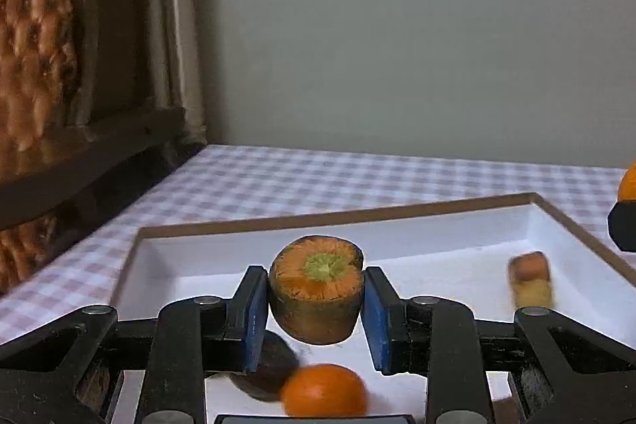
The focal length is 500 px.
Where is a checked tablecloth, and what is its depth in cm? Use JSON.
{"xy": [382, 178], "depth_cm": 57.6}
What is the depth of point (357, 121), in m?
0.70
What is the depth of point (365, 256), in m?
0.39
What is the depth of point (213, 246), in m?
0.38
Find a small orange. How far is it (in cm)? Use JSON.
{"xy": [323, 390], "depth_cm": 21.7}
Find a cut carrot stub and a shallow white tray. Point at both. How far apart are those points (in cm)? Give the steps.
Cut carrot stub: pixel (315, 295), depth ≈ 13.6 cm
Shallow white tray: pixel (549, 224), depth ≈ 37.3 cm
Difference across the image ≈ 19.1 cm
Depth difference = 37.3 − 13.6 = 23.7 cm
Total distance = √(difference across the image² + depth difference²) = √(19.1² + 23.7²) = 30.4 cm
